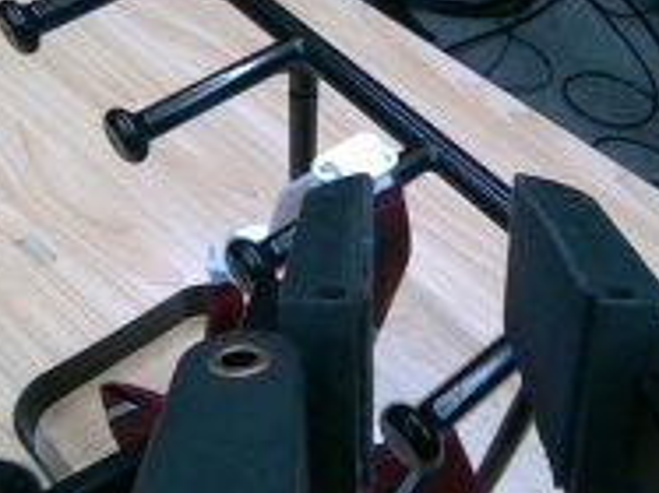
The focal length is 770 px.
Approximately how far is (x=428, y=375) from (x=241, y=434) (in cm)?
28.9

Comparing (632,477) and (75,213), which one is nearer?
(632,477)

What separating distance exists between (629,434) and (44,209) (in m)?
0.36

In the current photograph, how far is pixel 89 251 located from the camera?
0.37 meters

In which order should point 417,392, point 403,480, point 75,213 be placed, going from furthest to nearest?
point 75,213, point 417,392, point 403,480

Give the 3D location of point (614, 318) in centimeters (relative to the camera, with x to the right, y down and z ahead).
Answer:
(2.8, 0.7, 7.3)

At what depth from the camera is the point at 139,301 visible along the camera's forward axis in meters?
0.36

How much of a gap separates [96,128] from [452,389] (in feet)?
1.11

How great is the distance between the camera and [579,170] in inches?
17.03

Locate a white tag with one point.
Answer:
(340, 163)

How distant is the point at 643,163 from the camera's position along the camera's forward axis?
1.35 metres

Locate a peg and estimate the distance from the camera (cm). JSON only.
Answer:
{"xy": [421, 431], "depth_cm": 12.6}

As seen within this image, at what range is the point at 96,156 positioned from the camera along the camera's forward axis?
0.41 metres

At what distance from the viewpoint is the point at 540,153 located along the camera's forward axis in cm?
43.9

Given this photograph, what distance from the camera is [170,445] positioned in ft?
0.20

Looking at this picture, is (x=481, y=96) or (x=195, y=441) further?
(x=481, y=96)

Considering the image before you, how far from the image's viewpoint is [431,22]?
5.101ft

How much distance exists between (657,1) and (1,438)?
5.687 ft

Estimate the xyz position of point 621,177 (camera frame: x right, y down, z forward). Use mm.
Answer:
(169, -40, 431)

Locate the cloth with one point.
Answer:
(392, 244)
